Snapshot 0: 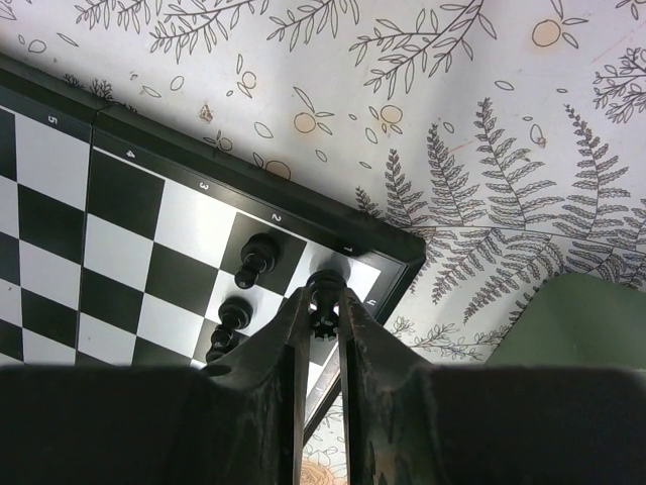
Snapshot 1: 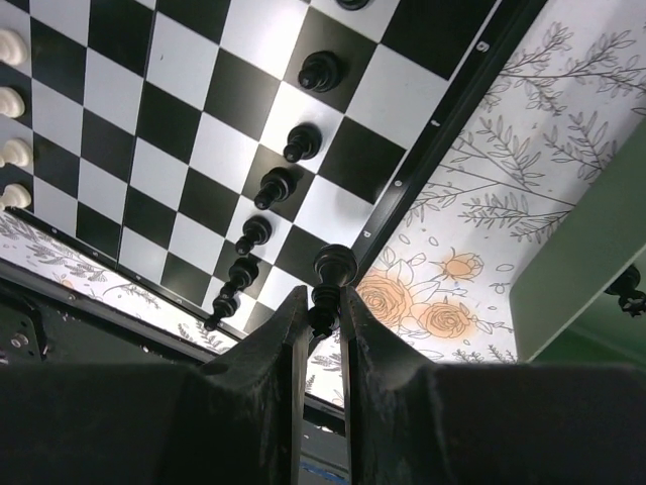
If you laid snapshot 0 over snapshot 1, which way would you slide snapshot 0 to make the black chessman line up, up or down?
up
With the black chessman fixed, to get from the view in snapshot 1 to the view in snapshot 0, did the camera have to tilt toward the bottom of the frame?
no
